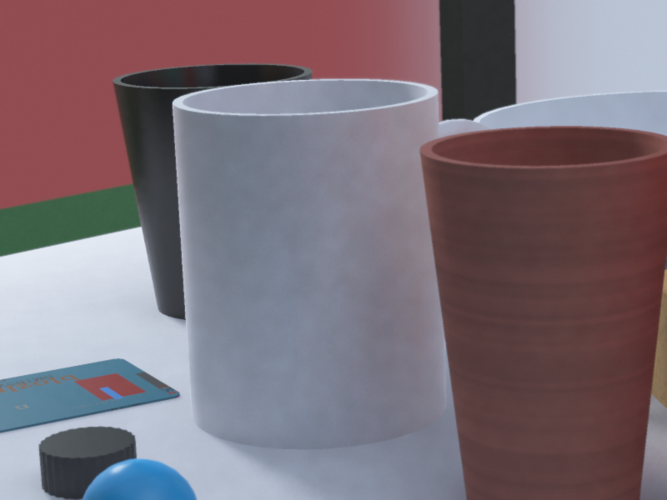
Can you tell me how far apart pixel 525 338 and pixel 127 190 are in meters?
5.43

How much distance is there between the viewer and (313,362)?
50.1 centimetres

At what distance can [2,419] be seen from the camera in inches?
21.44

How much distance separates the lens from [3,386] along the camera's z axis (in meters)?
0.58

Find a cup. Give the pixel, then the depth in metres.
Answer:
(549, 303), 0.419 metres

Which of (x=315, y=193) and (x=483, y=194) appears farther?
(x=315, y=193)

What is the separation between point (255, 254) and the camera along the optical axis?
0.50m

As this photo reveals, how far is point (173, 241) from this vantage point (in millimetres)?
650

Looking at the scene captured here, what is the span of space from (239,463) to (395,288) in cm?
6.9

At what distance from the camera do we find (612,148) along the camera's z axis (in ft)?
1.51

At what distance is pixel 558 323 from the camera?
42.0cm

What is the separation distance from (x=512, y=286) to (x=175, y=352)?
222 millimetres

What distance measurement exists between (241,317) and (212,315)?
0.01m

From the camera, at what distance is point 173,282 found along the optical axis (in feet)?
2.15

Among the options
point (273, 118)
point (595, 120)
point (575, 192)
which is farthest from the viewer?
point (595, 120)

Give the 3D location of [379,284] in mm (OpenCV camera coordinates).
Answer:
(14, 10, 502)

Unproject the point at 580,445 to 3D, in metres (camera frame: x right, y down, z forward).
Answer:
(0.063, 0.049, 0.431)

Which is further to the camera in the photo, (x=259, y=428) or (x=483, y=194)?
(x=259, y=428)
